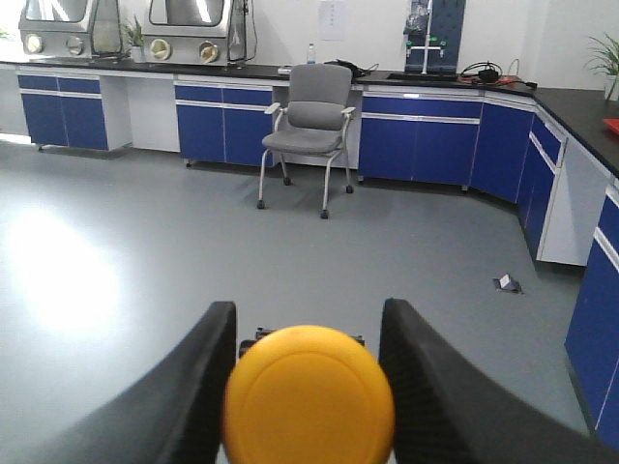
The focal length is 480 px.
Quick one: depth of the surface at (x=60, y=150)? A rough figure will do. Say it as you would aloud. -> four hundred fifty-one centimetres
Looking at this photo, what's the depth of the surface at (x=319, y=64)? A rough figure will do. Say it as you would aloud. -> three hundred twenty-six centimetres
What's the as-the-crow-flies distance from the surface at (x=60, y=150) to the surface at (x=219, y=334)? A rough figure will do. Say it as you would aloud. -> five hundred one centimetres
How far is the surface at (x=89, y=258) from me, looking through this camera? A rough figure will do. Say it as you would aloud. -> two hundred forty-nine centimetres
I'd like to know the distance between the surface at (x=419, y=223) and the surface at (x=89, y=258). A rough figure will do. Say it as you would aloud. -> one hundred eighty-eight centimetres
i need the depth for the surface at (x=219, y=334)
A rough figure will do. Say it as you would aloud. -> ten centimetres
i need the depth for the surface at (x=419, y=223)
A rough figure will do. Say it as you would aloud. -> two hundred ninety-six centimetres
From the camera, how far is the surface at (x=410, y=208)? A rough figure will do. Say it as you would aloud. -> three hundred twenty centimetres
